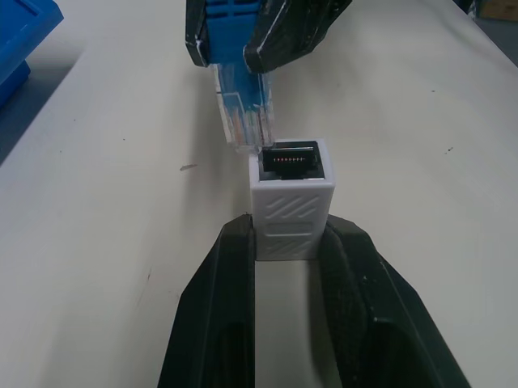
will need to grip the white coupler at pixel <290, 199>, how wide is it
Close to 20 millimetres.

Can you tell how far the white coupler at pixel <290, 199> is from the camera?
It's 81 millimetres away.

